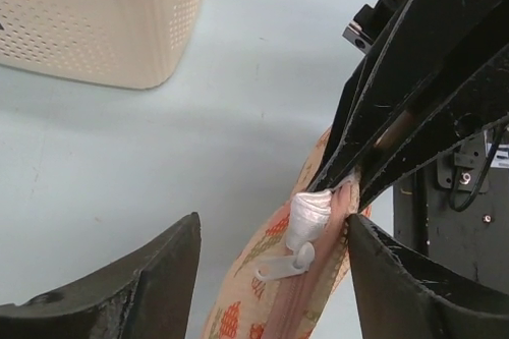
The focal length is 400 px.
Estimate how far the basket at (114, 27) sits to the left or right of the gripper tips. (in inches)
Left by 5.3 inches
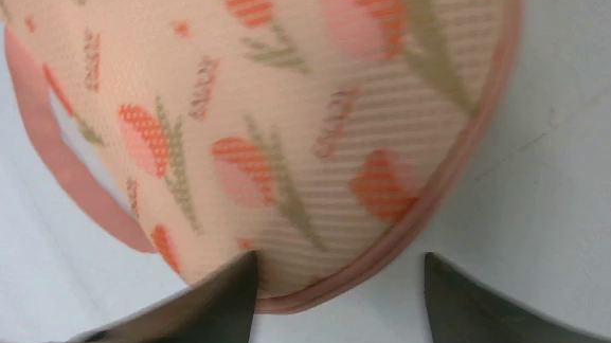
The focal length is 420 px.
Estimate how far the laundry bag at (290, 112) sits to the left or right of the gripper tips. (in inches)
Left by 0.6 inches
